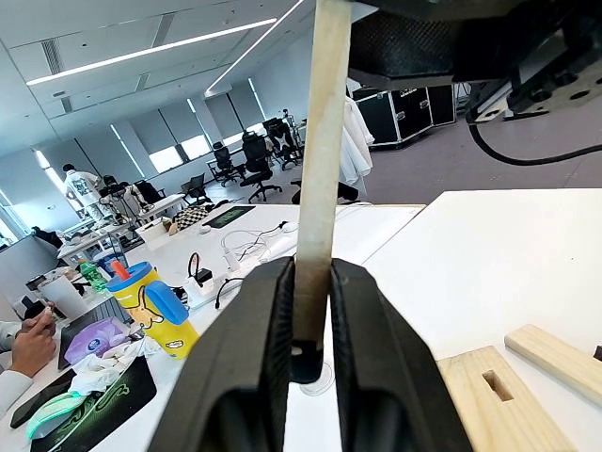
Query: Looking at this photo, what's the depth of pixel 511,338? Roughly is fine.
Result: Approx. 0.35 m
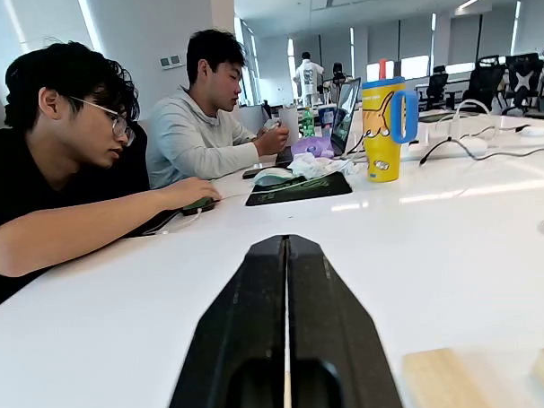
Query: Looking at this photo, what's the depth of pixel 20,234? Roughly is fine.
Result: Approx. 0.42 m
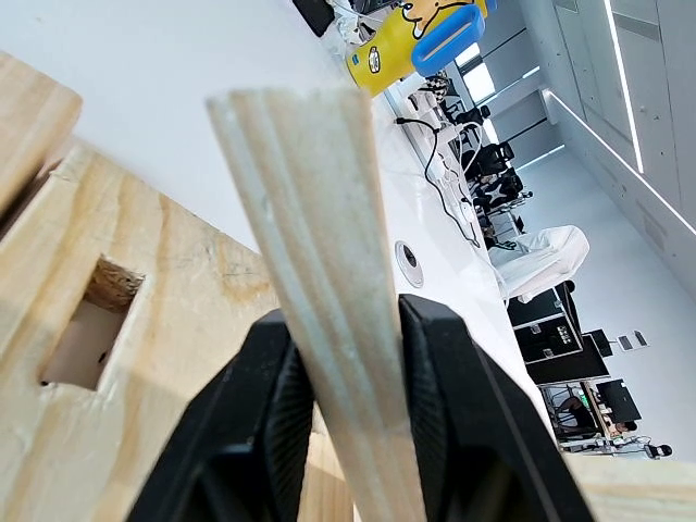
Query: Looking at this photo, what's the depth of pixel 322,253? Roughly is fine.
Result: Approx. 0.06 m
